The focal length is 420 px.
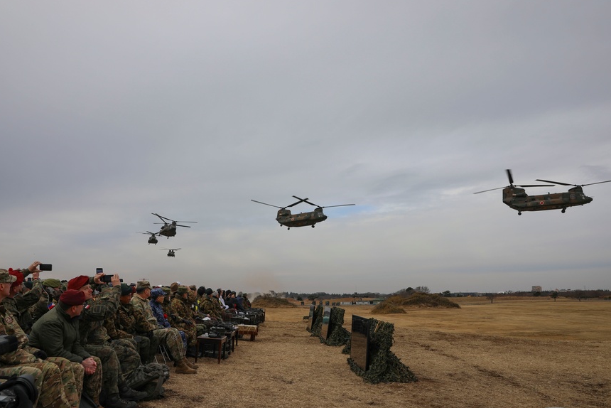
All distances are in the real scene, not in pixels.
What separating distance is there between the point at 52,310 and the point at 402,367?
7.08 m

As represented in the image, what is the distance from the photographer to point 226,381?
8.31 m

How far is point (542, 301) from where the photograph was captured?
2283 inches

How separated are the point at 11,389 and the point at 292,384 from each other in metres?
6.55

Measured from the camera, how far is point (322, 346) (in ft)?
45.8

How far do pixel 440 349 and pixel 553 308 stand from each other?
1268 inches

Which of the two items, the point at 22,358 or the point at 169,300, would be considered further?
the point at 169,300

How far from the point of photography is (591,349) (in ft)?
47.2

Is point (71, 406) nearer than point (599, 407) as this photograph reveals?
Yes

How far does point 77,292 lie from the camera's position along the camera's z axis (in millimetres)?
5619

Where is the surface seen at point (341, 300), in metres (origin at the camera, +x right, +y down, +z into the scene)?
(6.22, 16.96, 73.46)

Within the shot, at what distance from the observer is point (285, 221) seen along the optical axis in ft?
103

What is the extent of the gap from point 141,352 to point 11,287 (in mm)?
3378

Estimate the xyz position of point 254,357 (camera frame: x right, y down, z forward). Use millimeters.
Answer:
(-1394, 4197, 11289)

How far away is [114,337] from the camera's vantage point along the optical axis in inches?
303

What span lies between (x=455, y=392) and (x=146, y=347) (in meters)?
6.21

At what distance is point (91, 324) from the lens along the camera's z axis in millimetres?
6592

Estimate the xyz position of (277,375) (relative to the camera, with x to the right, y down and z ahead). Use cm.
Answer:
(-62, 377, 910)

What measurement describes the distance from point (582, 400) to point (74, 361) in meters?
8.96

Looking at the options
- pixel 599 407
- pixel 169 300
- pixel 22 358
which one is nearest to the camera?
pixel 22 358

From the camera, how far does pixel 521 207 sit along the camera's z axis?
92.0ft

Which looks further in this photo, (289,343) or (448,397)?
(289,343)

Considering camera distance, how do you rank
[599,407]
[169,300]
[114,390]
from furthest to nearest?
[169,300]
[599,407]
[114,390]
